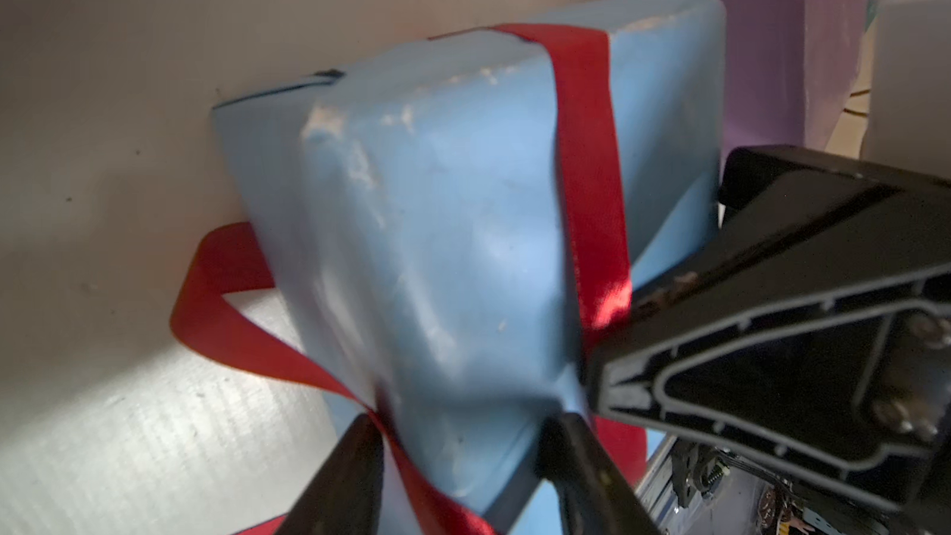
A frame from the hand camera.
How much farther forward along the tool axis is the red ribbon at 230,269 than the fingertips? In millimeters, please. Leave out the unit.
32
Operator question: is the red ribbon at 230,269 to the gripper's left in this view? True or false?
True
